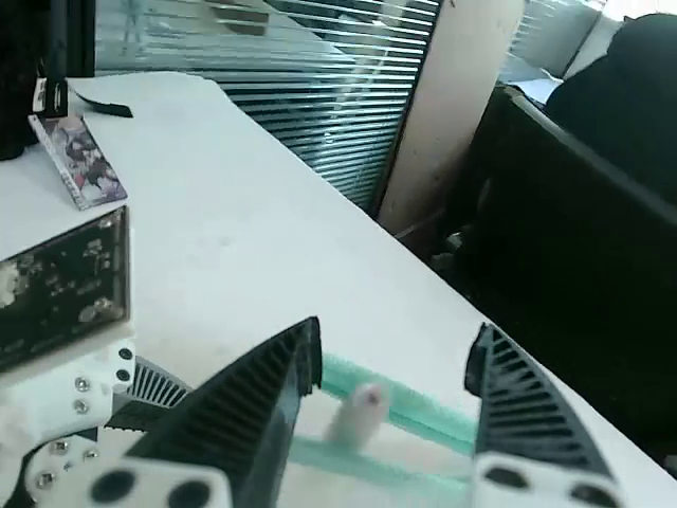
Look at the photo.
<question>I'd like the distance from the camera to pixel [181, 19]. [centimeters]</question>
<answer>I'd estimate 77.6 centimeters.</answer>
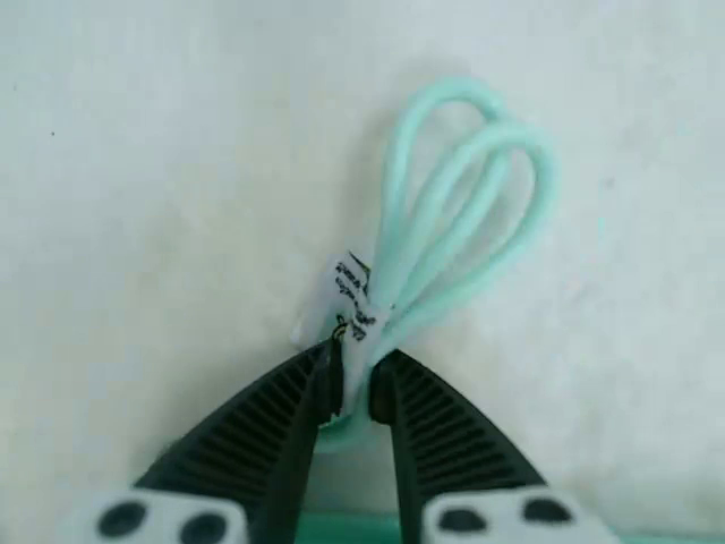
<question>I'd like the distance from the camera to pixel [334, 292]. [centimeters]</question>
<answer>I'd estimate 14.5 centimeters.</answer>
